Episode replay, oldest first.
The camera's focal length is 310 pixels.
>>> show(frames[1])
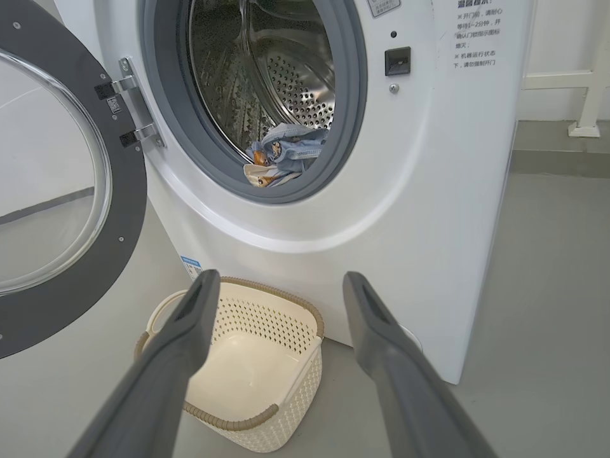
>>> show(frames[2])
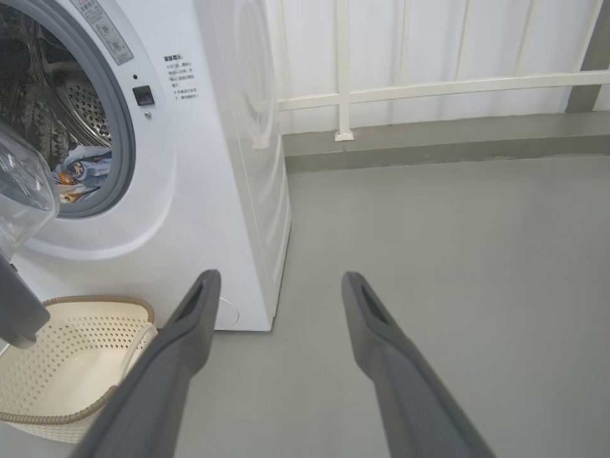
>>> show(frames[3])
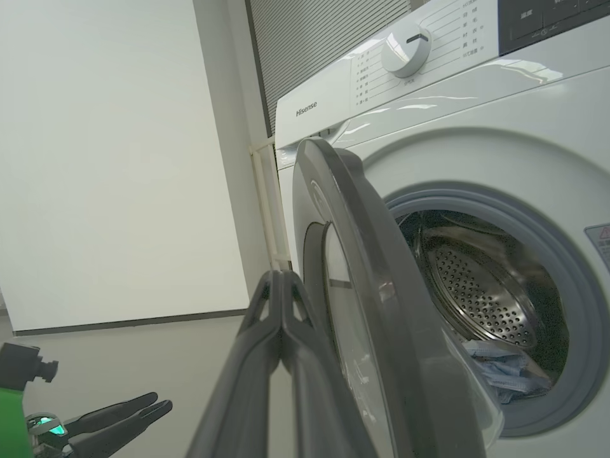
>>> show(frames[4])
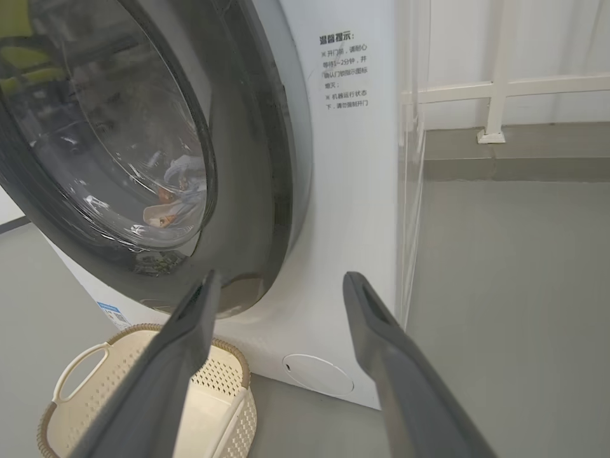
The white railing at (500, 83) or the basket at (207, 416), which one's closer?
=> The basket.
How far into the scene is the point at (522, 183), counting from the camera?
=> 81.3 cm.
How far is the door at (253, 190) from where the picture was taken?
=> 21.4 cm.
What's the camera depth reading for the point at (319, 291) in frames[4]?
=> 31.6 cm.
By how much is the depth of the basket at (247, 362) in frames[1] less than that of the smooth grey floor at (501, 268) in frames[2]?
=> 9.1 cm.
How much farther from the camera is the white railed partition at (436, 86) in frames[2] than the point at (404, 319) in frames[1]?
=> 60.5 cm.
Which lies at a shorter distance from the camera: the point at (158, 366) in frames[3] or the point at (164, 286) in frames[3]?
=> The point at (158, 366) in frames[3].
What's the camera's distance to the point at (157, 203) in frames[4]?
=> 40.4 cm.
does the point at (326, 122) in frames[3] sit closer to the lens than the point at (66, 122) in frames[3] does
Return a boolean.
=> True
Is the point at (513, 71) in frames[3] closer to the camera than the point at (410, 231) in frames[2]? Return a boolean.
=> True
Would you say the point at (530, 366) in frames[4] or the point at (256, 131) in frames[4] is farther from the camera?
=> The point at (530, 366) in frames[4].
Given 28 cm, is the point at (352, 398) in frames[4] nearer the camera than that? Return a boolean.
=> False
